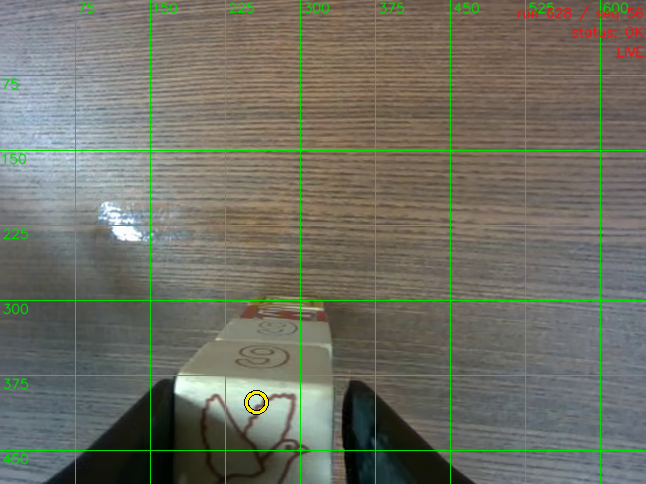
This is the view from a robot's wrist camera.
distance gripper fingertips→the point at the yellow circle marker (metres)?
0.015
